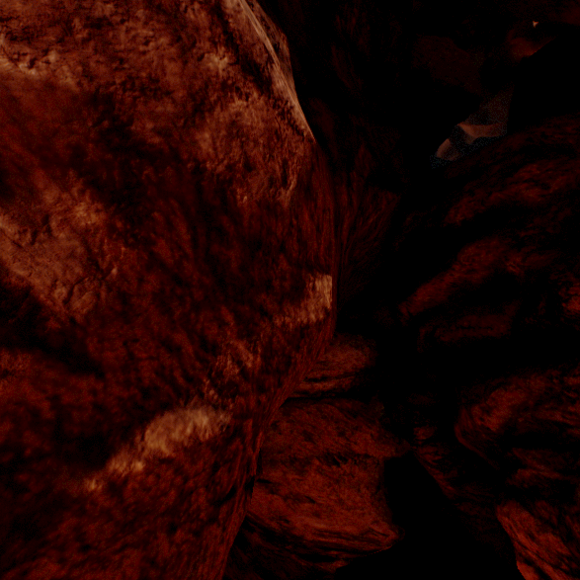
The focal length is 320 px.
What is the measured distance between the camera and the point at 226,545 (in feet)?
12.3

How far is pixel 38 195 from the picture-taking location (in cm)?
160

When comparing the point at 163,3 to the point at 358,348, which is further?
the point at 358,348

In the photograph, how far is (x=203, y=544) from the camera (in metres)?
3.03

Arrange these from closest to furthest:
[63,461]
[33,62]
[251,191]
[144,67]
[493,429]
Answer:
[33,62]
[63,461]
[144,67]
[251,191]
[493,429]

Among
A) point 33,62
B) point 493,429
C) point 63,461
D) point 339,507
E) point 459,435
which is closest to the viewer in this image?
point 33,62

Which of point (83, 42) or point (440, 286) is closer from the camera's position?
point (83, 42)

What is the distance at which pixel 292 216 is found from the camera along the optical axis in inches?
128

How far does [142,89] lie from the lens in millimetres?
1982

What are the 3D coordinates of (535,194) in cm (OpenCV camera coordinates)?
(419, -164, 539)

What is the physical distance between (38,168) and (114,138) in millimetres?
455

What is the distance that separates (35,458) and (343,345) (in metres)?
8.06

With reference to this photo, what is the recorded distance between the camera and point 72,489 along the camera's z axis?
5.77 ft

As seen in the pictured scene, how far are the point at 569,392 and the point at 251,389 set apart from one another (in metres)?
4.52

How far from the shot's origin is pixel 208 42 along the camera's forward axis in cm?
242

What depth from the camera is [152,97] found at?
203 cm

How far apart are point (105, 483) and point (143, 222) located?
160 centimetres

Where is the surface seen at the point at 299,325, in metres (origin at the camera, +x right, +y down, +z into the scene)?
(0.11, 0.39, 3.50)

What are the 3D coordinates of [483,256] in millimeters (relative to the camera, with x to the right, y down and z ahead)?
(3566, -623, 5818)

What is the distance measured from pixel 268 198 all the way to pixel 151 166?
1.09 meters

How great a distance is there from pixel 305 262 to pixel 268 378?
53.1 inches

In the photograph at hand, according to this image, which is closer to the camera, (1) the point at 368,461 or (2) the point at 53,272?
(2) the point at 53,272

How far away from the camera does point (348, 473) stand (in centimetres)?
873
